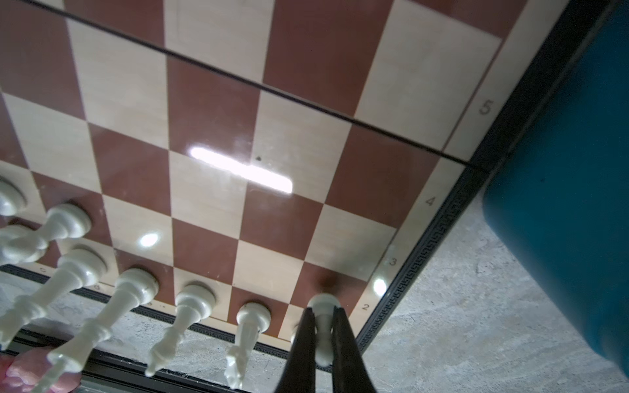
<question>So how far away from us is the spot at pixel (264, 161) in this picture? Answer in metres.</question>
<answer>Maybe 0.082 metres.</answer>
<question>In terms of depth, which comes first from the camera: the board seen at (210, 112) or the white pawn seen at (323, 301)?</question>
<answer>The board is closest.</answer>
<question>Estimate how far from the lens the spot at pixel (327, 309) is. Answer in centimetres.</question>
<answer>It's roughly 9.7 centimetres from the lens.</answer>
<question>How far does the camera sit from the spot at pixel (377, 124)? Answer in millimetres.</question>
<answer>It's about 73 millimetres away.</answer>
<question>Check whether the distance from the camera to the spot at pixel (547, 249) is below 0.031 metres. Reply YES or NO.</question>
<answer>NO.</answer>
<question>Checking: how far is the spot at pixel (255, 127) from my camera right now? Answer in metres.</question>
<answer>0.077 metres from the camera.</answer>
